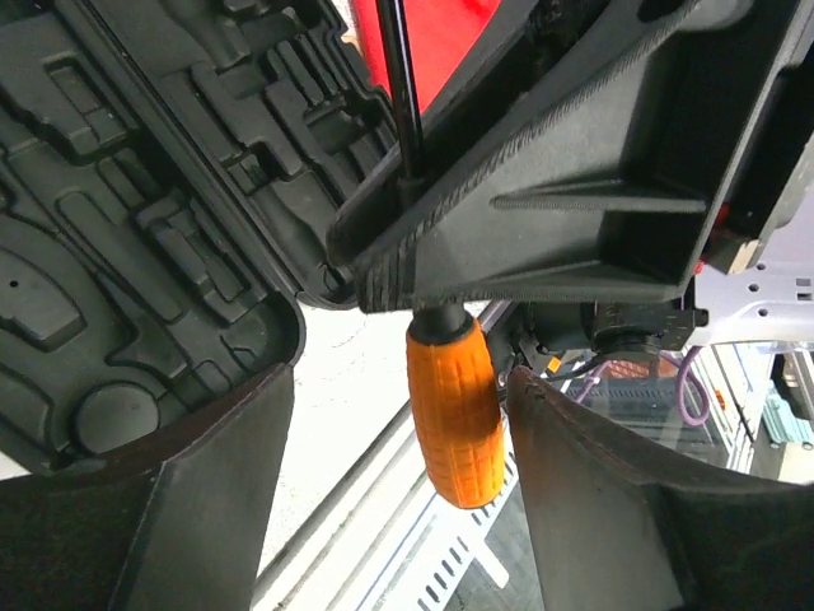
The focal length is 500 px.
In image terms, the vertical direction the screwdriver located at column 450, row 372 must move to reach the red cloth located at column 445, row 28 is up.
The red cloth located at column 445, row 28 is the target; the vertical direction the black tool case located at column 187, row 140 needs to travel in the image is up.
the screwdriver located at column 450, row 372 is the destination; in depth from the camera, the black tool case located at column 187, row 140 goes closer
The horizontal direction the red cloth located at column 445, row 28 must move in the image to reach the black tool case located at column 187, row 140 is left.
